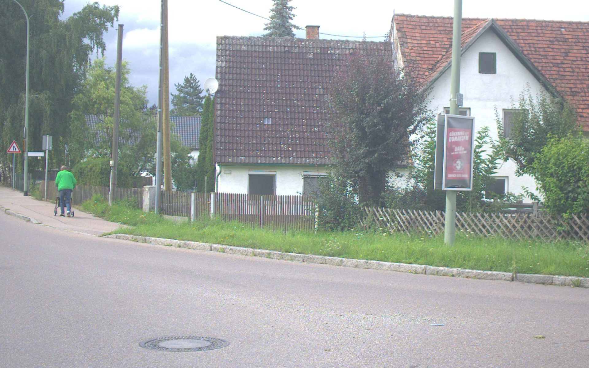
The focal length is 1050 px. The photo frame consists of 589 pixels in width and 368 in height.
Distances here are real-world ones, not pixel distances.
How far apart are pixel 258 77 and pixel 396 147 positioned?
56.9 ft

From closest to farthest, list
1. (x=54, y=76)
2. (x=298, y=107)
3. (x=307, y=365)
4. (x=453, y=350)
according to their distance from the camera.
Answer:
(x=307, y=365), (x=453, y=350), (x=298, y=107), (x=54, y=76)

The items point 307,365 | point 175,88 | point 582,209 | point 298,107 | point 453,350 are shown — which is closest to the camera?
point 307,365

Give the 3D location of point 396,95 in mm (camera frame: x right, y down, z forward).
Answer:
(2471, -2006, 24925)

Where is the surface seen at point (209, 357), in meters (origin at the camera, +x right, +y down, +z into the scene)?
(-0.68, 1.44, 8.60)

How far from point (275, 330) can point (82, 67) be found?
65139 mm

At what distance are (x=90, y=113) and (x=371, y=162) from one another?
44519mm

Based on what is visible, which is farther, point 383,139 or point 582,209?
point 383,139

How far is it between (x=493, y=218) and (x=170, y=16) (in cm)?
1584

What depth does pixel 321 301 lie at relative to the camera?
1208cm

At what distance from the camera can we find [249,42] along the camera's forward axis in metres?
43.1

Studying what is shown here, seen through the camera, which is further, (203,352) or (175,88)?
(175,88)

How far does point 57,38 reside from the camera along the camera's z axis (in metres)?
67.9

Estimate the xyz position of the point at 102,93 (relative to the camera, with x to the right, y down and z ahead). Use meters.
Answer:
(-11.77, -5.32, 65.06)

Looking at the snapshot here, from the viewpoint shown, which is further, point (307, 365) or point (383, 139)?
point (383, 139)

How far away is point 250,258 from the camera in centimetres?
1777

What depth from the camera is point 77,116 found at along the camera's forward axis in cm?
7133

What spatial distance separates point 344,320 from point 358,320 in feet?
0.49

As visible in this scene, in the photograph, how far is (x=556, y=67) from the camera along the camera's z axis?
138 feet

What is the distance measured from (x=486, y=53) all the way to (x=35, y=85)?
3653 centimetres

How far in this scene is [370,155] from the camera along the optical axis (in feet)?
82.9

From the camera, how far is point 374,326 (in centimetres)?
1025

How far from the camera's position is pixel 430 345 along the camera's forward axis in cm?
916
